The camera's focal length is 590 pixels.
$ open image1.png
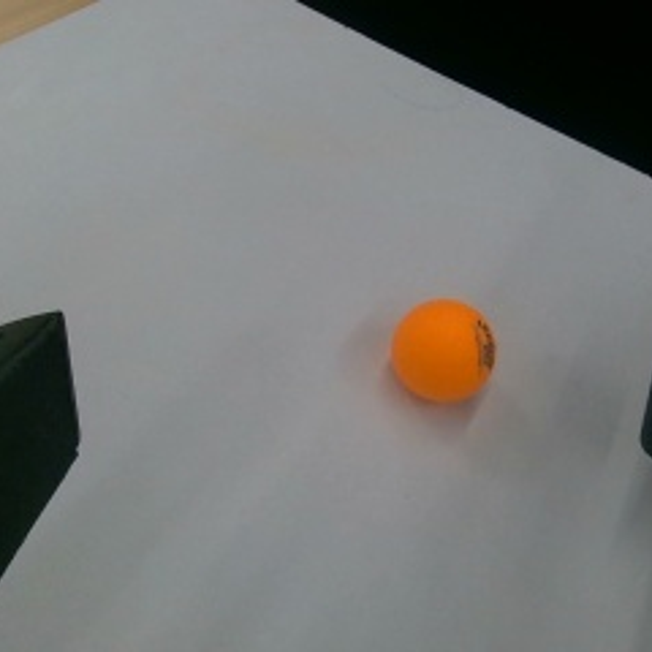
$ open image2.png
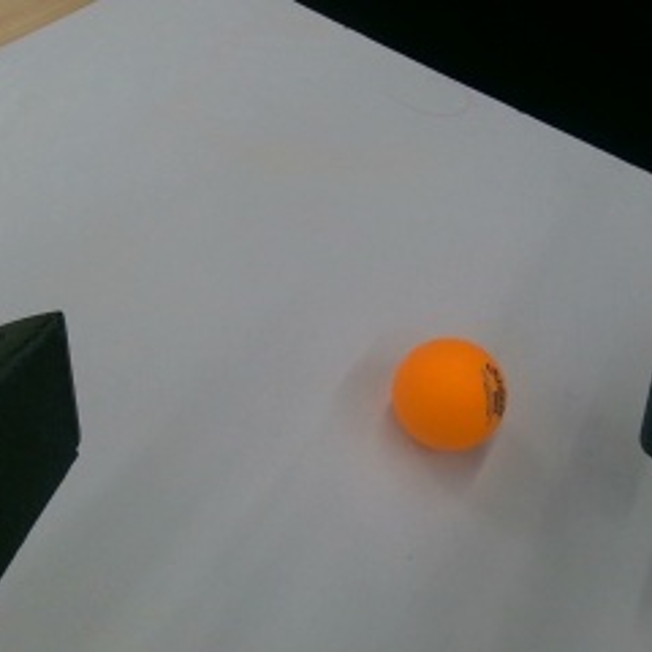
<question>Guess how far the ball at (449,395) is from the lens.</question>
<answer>approximately 19.6 cm</answer>
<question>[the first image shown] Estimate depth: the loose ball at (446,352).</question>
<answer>approximately 21.6 cm</answer>
